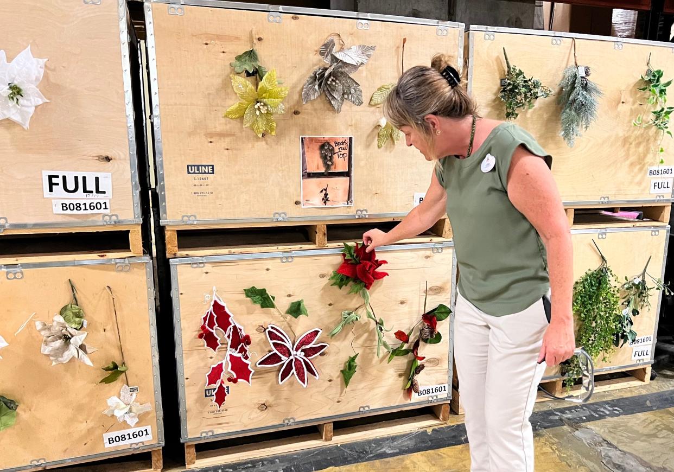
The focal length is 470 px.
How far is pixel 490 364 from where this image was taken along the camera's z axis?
151 cm

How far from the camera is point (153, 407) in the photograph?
6.57 feet

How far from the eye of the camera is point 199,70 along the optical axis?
1820 mm

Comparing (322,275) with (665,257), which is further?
(665,257)

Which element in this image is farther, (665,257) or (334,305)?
(665,257)

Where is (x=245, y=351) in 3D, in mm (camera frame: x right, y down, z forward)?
(-398, 502, 2064)

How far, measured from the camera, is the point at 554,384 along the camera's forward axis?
2680 millimetres

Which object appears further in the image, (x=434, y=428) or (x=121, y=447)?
(x=434, y=428)

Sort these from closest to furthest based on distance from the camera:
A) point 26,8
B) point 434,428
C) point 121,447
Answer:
point 26,8
point 121,447
point 434,428

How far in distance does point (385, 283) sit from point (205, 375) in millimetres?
885

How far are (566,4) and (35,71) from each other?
3.58 meters

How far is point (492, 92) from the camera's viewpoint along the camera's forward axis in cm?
221

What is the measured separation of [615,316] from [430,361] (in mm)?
1089

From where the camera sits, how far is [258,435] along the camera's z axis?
2.34m

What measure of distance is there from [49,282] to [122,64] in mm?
870

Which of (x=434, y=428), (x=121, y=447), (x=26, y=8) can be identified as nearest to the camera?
(x=26, y=8)

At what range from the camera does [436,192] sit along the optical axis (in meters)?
1.79

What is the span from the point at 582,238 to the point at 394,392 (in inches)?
49.7

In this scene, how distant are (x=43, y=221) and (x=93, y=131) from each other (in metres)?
0.38

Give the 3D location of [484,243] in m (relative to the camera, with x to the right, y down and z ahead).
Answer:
(0.45, 0.02, 1.45)

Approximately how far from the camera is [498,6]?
2.99m

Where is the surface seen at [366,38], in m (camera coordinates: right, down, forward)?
(0.12, -0.82, 1.97)

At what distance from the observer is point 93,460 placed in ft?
6.54
